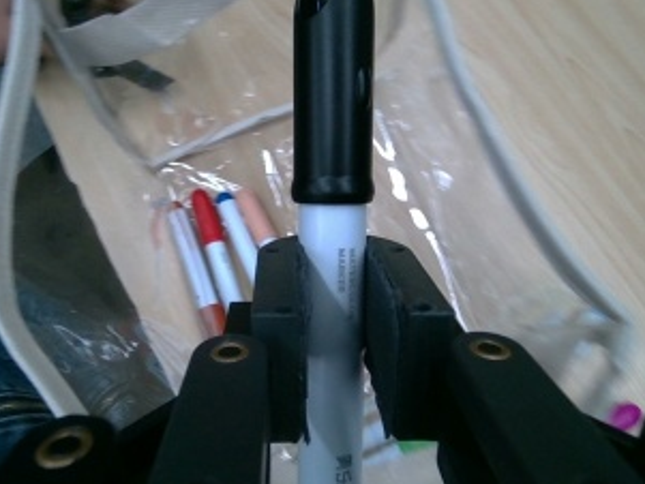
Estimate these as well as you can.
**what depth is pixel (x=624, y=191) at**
That's 38.1 cm.

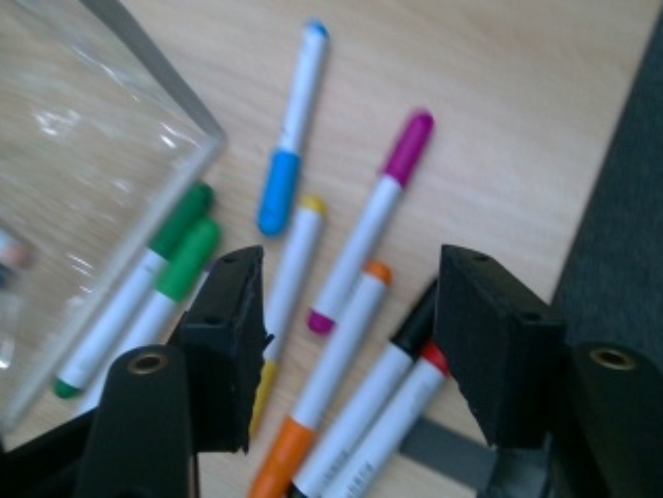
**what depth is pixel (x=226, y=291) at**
That's 8.1 cm.

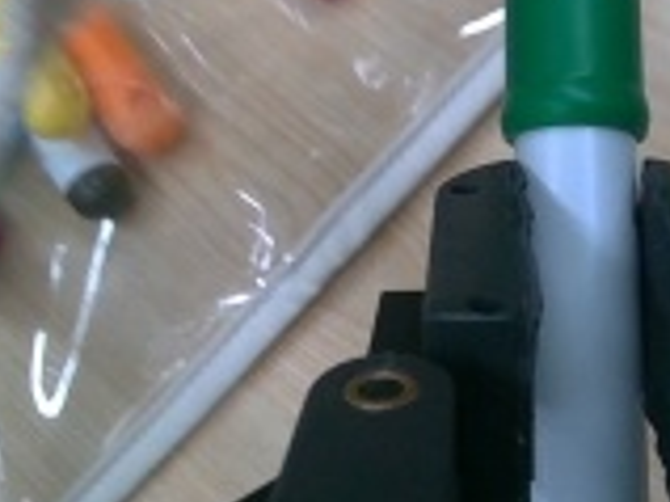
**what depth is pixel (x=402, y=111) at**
That's 21.7 cm.

